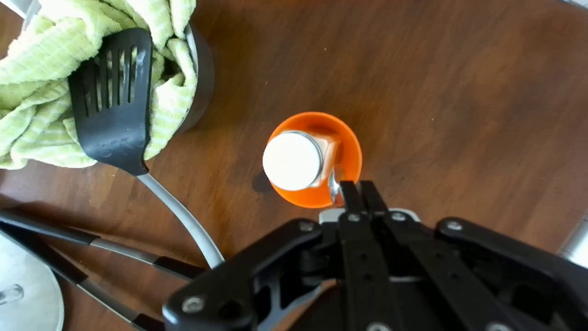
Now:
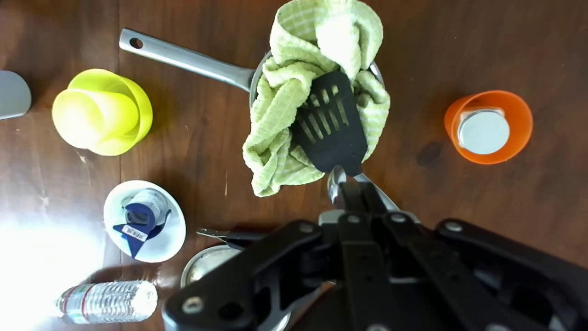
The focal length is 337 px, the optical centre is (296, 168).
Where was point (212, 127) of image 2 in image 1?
hidden
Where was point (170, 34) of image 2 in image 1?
out of view
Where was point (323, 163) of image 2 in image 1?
[90, 146]
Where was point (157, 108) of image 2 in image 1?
out of view
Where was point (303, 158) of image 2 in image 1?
[73, 132]
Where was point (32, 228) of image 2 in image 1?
out of view
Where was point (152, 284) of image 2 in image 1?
out of view
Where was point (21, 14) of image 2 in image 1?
out of view
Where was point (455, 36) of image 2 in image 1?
[325, 47]
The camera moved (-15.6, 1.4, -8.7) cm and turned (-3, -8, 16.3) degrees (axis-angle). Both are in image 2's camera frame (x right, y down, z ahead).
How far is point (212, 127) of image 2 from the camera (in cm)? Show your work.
Match in image 1: hidden, so can't triangulate
Depth ≈ 49.7 cm
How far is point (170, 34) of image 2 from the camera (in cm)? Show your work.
Match in image 1: out of view, so can't triangulate
Depth ≈ 47.2 cm
